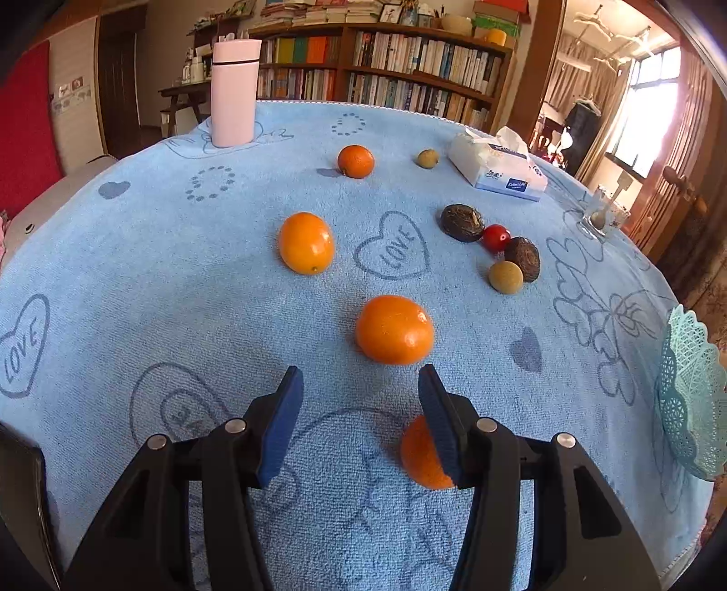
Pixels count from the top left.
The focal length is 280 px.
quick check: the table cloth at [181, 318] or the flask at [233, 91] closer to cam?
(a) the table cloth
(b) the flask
(a) the table cloth
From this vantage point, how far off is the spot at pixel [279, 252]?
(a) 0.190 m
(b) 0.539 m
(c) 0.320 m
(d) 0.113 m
(a) 0.190 m
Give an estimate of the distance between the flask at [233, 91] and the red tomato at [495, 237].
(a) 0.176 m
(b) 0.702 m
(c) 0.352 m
(c) 0.352 m
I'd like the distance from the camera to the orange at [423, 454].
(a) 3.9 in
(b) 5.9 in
(a) 3.9 in
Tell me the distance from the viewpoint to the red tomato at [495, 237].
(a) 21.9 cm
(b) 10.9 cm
(a) 21.9 cm
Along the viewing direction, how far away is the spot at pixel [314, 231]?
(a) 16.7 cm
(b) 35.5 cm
(a) 16.7 cm
